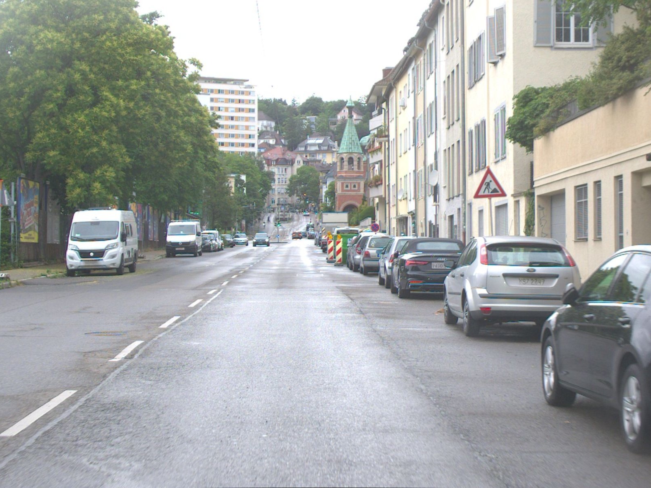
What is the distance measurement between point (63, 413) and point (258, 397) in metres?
1.97

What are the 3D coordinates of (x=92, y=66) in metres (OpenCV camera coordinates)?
(-9.29, -7.04, 55.55)

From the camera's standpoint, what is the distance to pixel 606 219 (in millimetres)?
33485

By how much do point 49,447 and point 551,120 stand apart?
3128 centimetres

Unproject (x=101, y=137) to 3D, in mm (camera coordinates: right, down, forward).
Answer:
(-8909, -4229, 55490)

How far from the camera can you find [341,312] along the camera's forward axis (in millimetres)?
25252

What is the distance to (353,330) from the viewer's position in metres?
21.0

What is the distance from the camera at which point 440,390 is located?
1342 centimetres

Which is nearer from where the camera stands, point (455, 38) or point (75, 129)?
point (75, 129)

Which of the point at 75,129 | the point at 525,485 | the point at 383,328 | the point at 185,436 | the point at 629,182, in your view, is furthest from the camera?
the point at 75,129

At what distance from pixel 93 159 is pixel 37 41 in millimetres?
5138

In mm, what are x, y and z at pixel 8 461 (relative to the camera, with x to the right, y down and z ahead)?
(-2068, 1412, 9089)

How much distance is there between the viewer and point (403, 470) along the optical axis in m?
8.96

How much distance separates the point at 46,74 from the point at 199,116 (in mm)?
9039

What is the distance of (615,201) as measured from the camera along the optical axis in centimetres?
3245

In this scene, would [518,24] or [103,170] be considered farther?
[103,170]

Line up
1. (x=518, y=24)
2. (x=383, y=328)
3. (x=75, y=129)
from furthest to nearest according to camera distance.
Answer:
(x=75, y=129) → (x=518, y=24) → (x=383, y=328)

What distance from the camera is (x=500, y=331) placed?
2160 centimetres

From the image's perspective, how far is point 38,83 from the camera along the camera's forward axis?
179 feet

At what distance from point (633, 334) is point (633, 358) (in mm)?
334

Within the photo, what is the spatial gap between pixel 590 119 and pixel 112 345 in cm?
2013

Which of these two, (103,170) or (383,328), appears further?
(103,170)

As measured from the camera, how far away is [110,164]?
2219 inches
